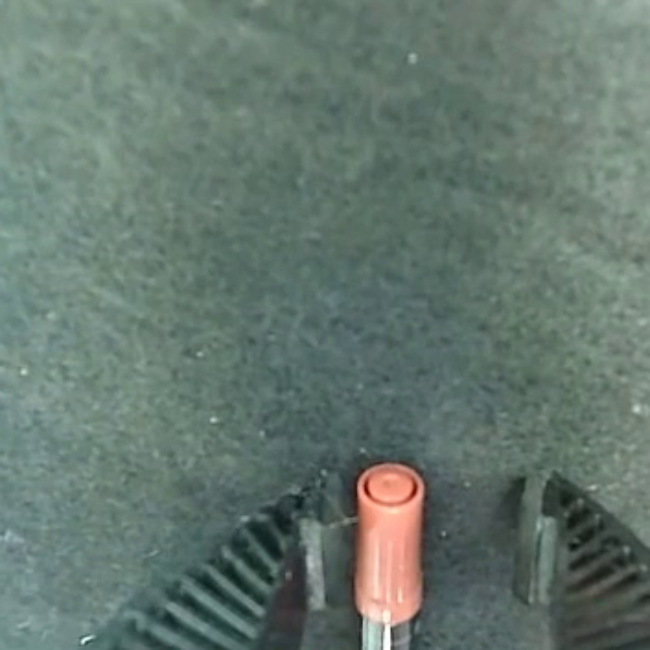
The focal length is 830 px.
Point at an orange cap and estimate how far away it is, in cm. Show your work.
Pixel: (389, 573)
Endpoints: (388, 623), (391, 465)
Apparent size = √((391 - 388)² + (623 - 465)²) = 158 px
Actual size ≈ 2.4 cm
Distance = focal length × actual size / apparent size = 830 × 2.4 / 158 = 12.6 cm
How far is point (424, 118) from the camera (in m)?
0.107
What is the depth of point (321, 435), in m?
0.135
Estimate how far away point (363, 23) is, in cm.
10.1
